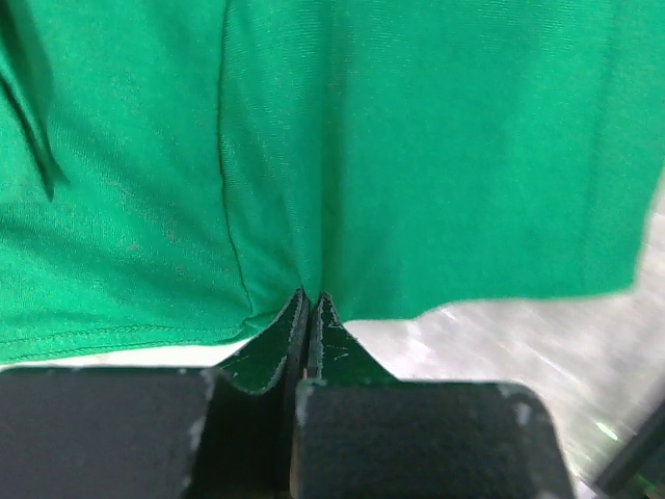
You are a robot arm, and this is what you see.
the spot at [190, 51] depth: 12.0cm
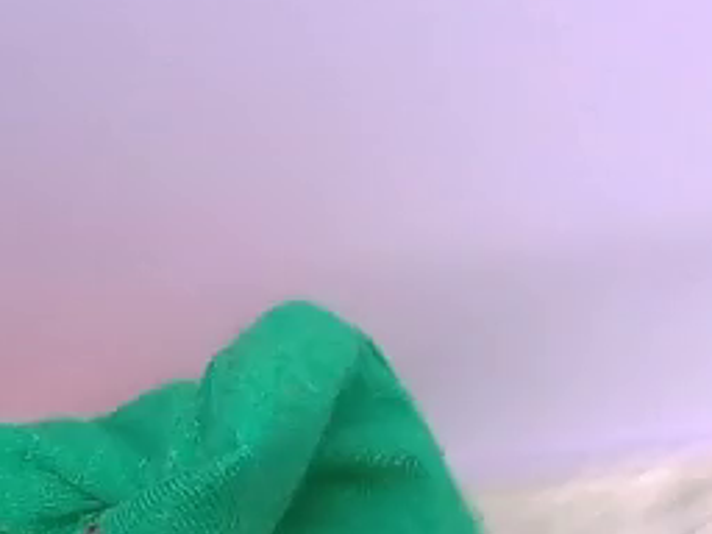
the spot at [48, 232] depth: 37.0cm
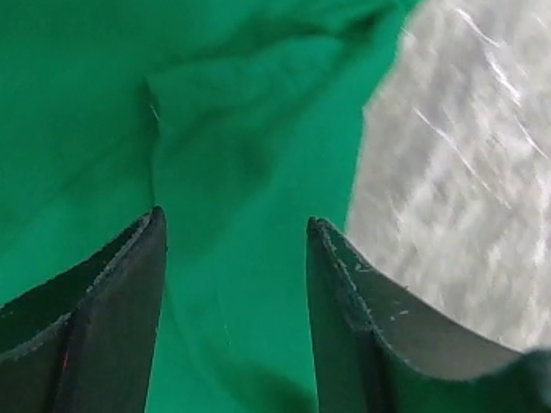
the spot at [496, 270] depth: 24.6cm
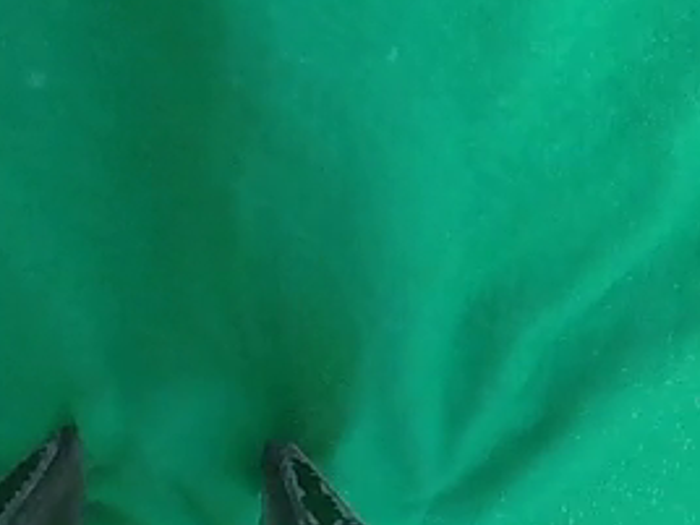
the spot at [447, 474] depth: 17.3cm
